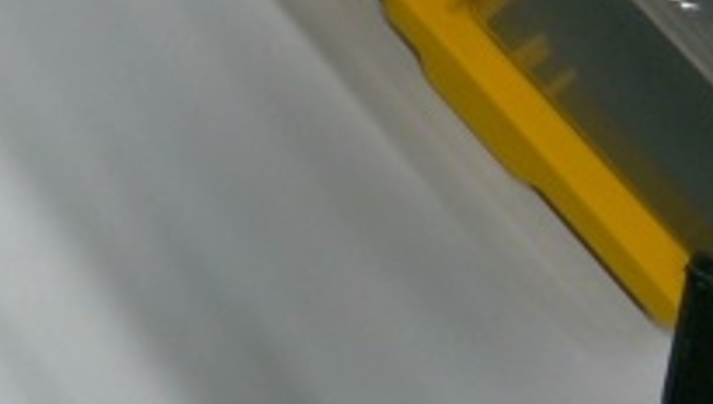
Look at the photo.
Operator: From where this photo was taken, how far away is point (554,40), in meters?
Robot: It's 0.247 m away.
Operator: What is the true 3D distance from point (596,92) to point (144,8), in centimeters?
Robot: 15.6 cm or so.
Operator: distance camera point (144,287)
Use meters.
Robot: Depth: 0.238 m.
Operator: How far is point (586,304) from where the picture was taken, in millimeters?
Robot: Somewhere near 274 mm.
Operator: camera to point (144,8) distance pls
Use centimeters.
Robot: I'd estimate 26.9 cm.
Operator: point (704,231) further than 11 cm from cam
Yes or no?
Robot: Yes
